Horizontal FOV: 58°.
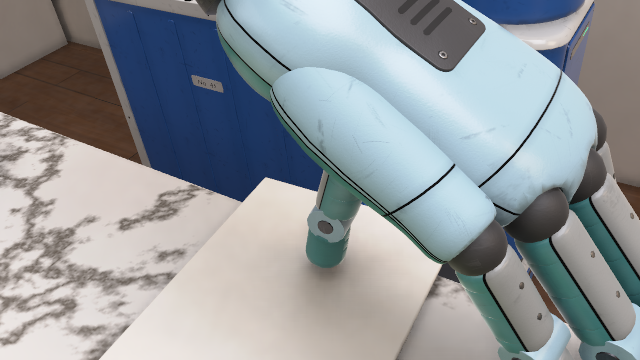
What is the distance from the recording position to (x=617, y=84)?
4.294 ft

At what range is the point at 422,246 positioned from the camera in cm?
16.1

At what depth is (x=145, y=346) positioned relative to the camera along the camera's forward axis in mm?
284

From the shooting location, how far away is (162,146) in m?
1.06

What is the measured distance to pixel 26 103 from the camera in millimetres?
2022

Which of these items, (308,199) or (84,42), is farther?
(84,42)

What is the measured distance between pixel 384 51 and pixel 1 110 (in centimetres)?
215.7

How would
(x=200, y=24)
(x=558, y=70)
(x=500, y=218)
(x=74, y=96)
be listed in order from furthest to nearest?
(x=74, y=96), (x=200, y=24), (x=558, y=70), (x=500, y=218)

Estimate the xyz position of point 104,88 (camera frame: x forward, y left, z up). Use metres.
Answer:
(2.059, 0.767, 0.326)

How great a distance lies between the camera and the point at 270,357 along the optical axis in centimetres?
27.3

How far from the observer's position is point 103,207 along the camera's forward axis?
1.228 feet

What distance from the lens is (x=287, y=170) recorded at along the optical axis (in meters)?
0.90

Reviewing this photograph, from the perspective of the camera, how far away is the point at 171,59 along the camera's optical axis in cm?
89.9

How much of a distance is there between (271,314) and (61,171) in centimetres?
21.1

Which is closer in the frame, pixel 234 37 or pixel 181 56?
pixel 234 37

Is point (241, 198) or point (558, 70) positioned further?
point (241, 198)

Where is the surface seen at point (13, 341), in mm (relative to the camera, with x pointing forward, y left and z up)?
(297, 157, -83)

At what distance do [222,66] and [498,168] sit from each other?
725mm

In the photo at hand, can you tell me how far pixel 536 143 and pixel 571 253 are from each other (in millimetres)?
33

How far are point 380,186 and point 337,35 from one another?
0.04 meters

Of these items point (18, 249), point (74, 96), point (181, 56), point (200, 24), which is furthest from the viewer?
point (74, 96)

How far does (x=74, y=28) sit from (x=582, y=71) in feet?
6.29

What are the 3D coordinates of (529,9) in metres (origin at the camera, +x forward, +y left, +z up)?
(0.753, -0.273, 0.222)
